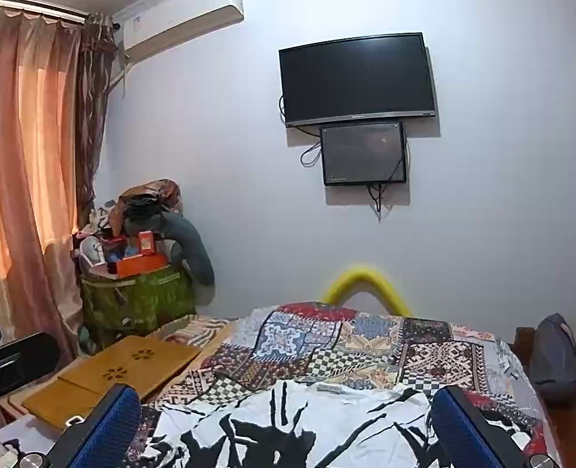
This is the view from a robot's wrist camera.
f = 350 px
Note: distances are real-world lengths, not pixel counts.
The spot at pixel (x=313, y=83) and the spot at pixel (x=158, y=24) are 1.13 metres apart.
Straight-line distance, the spot at pixel (x=213, y=394) to the spot at pixel (x=283, y=51): 1.63 metres.
The camera's distance to the spot at pixel (x=213, y=394) comes out to 0.72 metres.
The spot at pixel (x=283, y=51) has a depth from the camera of 1.65 metres.
In this image, the depth of the spot at pixel (x=313, y=83) is roughly 1.62 metres.
The spot at pixel (x=94, y=66) and the spot at pixel (x=13, y=312) are 1.66 metres apart.
